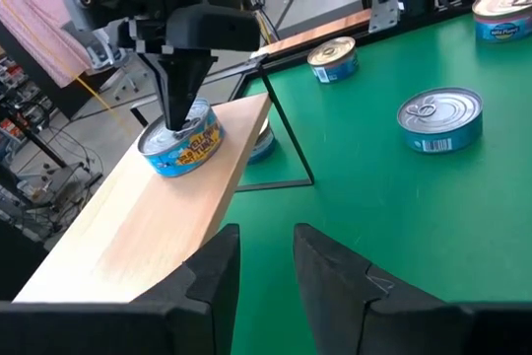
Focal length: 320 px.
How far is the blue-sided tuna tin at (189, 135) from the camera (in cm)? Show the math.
Physical span ≈ 7.9 cm
Edge pixels: (146, 160), (218, 120)
Apparent span = sqrt((218 - 146)^2 + (160 - 120)^2) = 82 px
Depth = focal length * physical span / apparent span = 320 * 7.9 / 82 = 30.8 cm
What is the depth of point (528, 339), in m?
0.036
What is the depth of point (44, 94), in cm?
439.6
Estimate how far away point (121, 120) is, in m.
3.880
